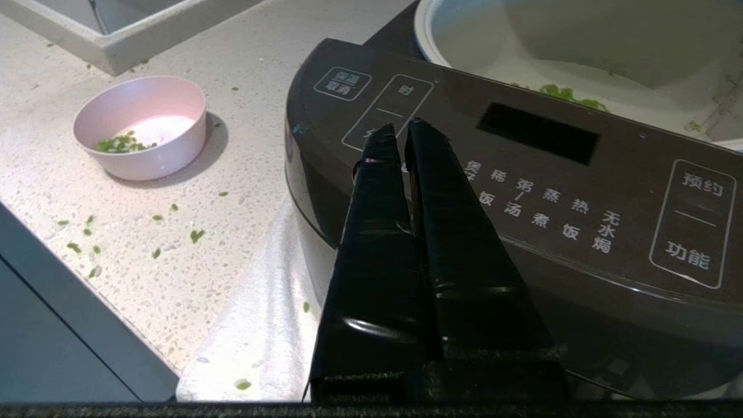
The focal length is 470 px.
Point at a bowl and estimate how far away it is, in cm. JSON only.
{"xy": [152, 106], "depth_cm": 48.6}
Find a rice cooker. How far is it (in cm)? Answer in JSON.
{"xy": [620, 78], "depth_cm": 40.3}
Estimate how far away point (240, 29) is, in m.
0.636
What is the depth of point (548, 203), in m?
0.152
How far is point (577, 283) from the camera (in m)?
0.134
